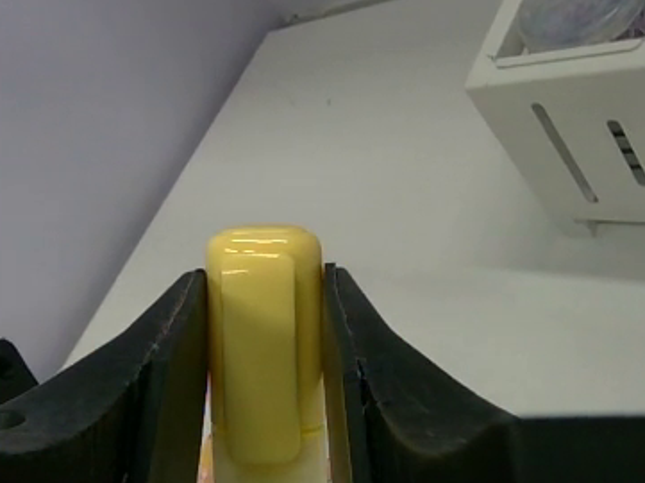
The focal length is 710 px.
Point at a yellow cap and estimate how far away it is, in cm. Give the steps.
Position in the image: (265, 269)
Edge pixels: (263, 226), (266, 464)
Apparent span = sqrt((266 - 263)**2 + (464 - 226)**2) = 238 px
Actual span ~ 4.6 cm
Depth = focal length * actual span / apparent span = 710 * 4.6 / 238 = 13.7 cm
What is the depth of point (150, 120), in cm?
78.4
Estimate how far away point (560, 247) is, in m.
0.414
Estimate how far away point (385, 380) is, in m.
0.089
